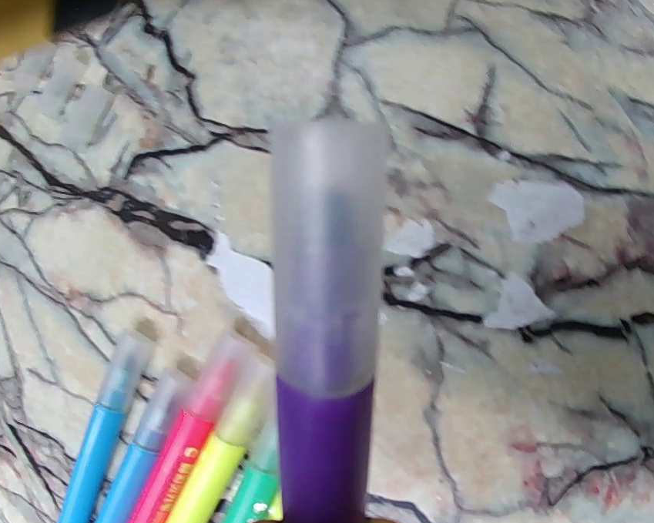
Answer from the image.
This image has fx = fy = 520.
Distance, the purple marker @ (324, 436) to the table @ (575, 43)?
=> Approx. 19.1 cm
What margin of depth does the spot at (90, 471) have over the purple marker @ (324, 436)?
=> Approx. 13.4 cm
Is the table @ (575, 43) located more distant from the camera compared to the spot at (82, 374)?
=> No
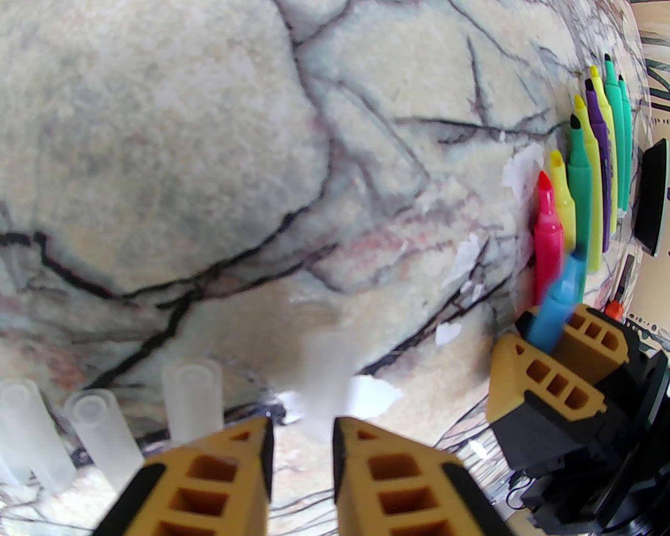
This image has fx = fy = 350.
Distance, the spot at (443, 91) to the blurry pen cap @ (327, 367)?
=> Approx. 9.2 cm
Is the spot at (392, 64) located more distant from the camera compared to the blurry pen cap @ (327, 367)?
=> No
